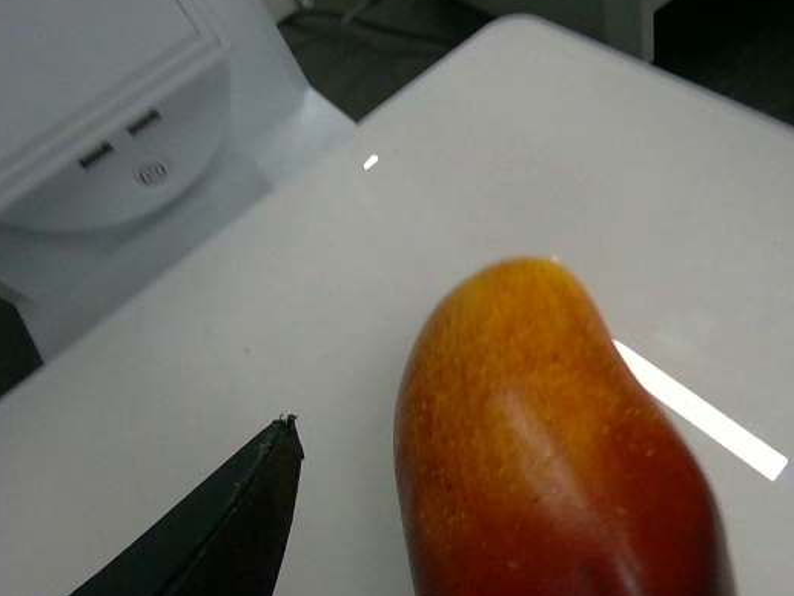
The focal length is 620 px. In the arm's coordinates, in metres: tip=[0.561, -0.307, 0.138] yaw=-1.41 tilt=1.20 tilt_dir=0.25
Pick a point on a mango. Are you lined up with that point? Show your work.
Mango: pixel (553, 472)
Spot straight below the gripper: (556, 454)
Offset right in the image ≈ -0.002 m
Offset up in the image ≈ -0.004 m
Image right, in the arm's axes = (cos(yaw), sin(yaw)) = (cos(-1.41), sin(-1.41)) = (0.160, -0.987)
Image up, in the arm's axes = (-sin(yaw), cos(yaw)) = (0.987, 0.160)
Move = offset right × image right + offset up × image up = -0.002 × (0.160, -0.987) + (-0.004) × (0.987, 0.160) = (-0.004, 0.001) m
New position = tip + move = (0.561, -0.307) + (-0.004, 0.001) = (0.557, -0.306) m
Length of the move = √((-0.004)² + 0.001²) = 0.004 m
Lined up (within 0.02 m)? 0.004 < 0.02, so yes
